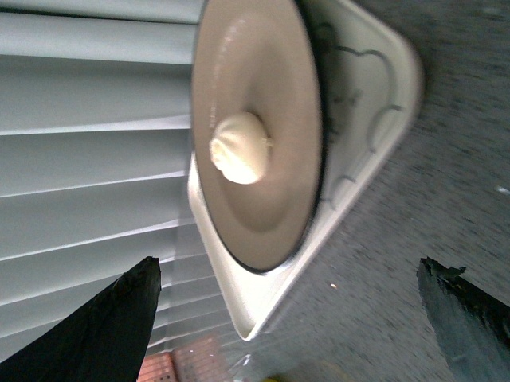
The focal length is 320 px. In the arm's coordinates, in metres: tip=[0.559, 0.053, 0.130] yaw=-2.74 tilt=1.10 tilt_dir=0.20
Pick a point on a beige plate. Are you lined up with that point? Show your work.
Beige plate: pixel (253, 67)
Spot straight below the gripper: (459, 215)
Gap right in the picture ~ -0.169 m
Gap up in the picture ~ 0.065 m
Picture right, in the arm's axes = (cos(yaw), sin(yaw)) = (cos(-2.74), sin(-2.74)) = (-0.920, -0.391)
Picture up, in the arm's axes = (-sin(yaw), cos(yaw)) = (0.391, -0.920)
Move = gap right * picture right + gap up * picture up = -0.169 * (-0.920, -0.391) + 0.065 * (0.391, -0.920) = (0.181, 0.006) m
Goal = tip + move = (0.559, 0.053) + (0.181, 0.006) = (0.740, 0.059) m
Length of the move = sqrt(0.181**2 + 0.006**2) = 0.181 m
Lined up (within 0.02 m)? 0.181 >= 0.02, so no
